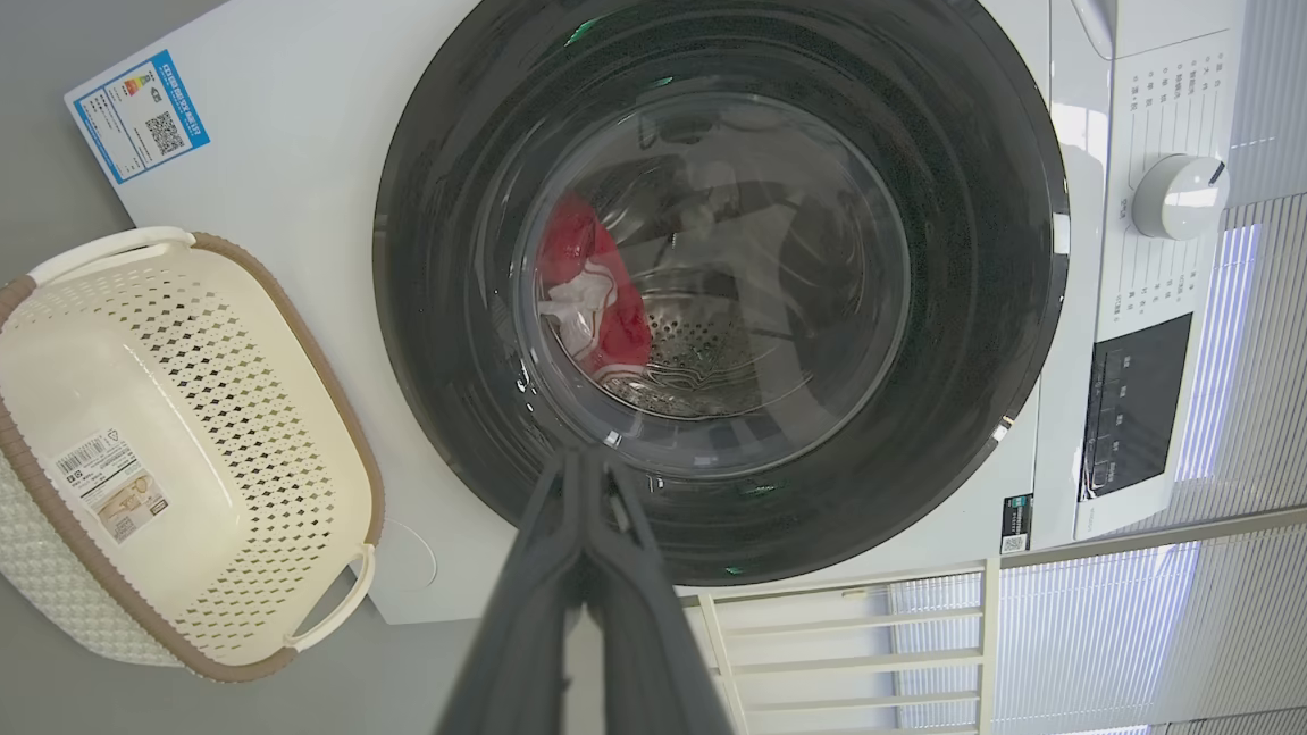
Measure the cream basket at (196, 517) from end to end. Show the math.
Physical size ~ 27.5 cm
Endpoints: (28, 273), (293, 656)
Size in pixels = sqrt((293 - 28)**2 + (656 - 273)**2) = 466 px
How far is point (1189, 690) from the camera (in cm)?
135.5
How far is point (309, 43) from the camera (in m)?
0.351
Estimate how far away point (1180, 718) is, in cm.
138.7
